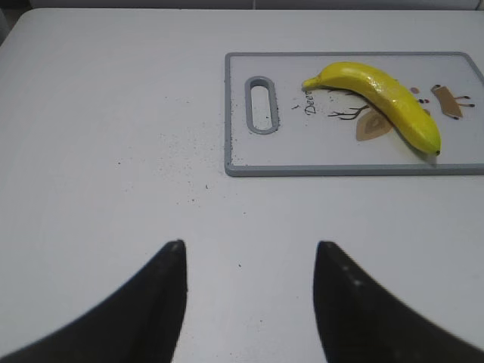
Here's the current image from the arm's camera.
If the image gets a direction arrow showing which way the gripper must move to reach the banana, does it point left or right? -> Right
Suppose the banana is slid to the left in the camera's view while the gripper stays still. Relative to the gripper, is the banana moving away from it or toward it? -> Toward it
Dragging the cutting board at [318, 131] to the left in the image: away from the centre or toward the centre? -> Toward the centre
